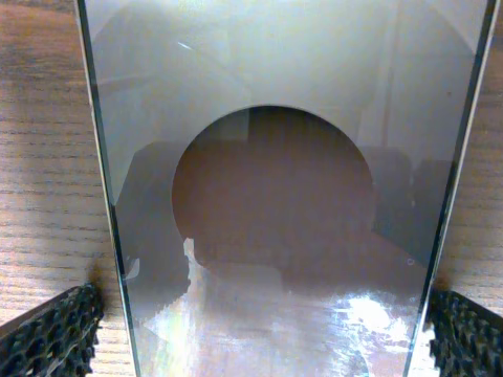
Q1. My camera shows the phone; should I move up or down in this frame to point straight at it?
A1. It's up.

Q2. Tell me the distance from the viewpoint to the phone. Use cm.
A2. 7.1 centimeters or so.

